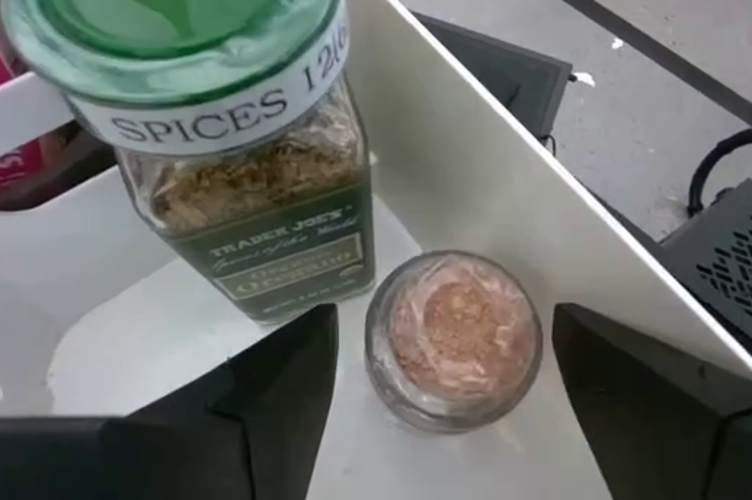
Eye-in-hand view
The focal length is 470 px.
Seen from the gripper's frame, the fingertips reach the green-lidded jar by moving 3 cm left, 6 cm up and 4 cm back.
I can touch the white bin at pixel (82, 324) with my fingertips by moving 11 cm left, 2 cm down and 3 cm forward.
